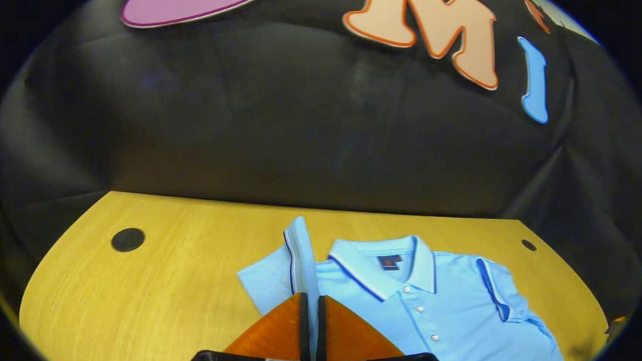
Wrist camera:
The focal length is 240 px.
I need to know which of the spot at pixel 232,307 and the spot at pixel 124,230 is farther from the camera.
the spot at pixel 124,230
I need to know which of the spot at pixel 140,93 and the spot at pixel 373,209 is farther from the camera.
the spot at pixel 373,209
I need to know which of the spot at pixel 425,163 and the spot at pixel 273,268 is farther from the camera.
the spot at pixel 425,163
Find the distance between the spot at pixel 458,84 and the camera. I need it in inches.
approximately 12.4 inches
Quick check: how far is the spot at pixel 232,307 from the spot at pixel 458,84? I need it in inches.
approximately 18.8 inches
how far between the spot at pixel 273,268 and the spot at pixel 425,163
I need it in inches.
approximately 12.4 inches
